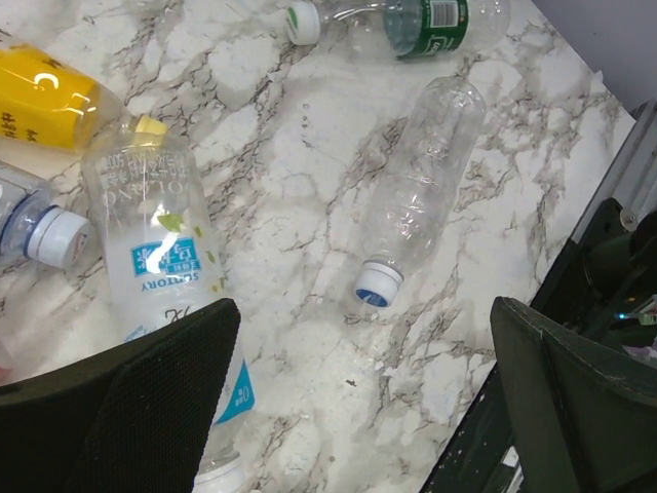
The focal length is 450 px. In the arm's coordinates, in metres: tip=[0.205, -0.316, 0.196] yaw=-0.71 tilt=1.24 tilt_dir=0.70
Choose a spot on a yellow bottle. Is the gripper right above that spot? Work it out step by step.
Yellow bottle: at (20, 97)
Where the gripper would land: (262, 358)
Gap right in the picture ≈ -0.154 m
Gap up in the picture ≈ 0.131 m
Picture right, in the arm's axes = (cos(yaw), sin(yaw)) = (cos(-0.71), sin(-0.71)) = (0.758, -0.652)
Picture up, in the arm's axes = (-sin(yaw), cos(yaw)) = (0.652, 0.758)
Move = gap right × picture right + gap up × picture up = -0.154 × (0.758, -0.652) + 0.131 × (0.652, 0.758) = (-0.031, 0.200) m
New position = tip + move = (0.205, -0.316) + (-0.031, 0.200) = (0.174, -0.116) m
Distance to move = √((-0.031)² + 0.200²) = 0.202 m
Lined up (within 0.02 m)? 0.202 ≥ 0.02, so no
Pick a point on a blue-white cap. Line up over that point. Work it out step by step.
Blue-white cap: at (379, 281)
Where the gripper would land: (262, 358)
Gap right in the picture ≈ 0.068 m
Gap up in the picture ≈ 0.051 m
Picture right, in the arm's axes = (cos(yaw), sin(yaw)) = (cos(-0.71), sin(-0.71)) = (0.758, -0.652)
Picture up, in the arm's axes = (-sin(yaw), cos(yaw)) = (0.652, 0.758)
Move = gap right × picture right + gap up × picture up = 0.068 × (0.758, -0.652) + 0.051 × (0.652, 0.758) = (0.085, -0.006) m
New position = tip + move = (0.205, -0.316) + (0.085, -0.006) = (0.290, -0.322) m
Distance to move = √(0.085² + (-0.006)²) = 0.085 m
Lined up before moving (within 0.02 m)? 0.085 ≥ 0.02, so no
